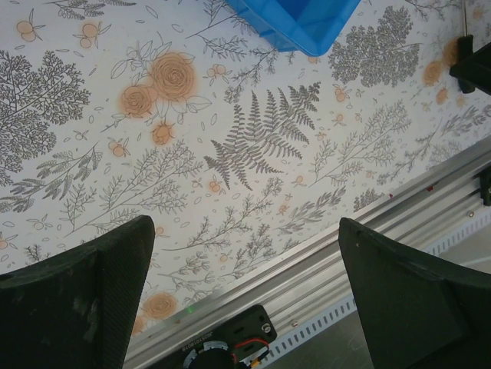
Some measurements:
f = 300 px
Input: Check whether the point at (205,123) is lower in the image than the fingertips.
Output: no
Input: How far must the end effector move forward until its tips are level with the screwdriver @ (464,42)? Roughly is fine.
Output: roughly 0.31 meters
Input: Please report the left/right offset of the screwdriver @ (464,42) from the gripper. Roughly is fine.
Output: right: 0.28 meters
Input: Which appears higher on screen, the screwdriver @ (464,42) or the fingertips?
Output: the screwdriver @ (464,42)
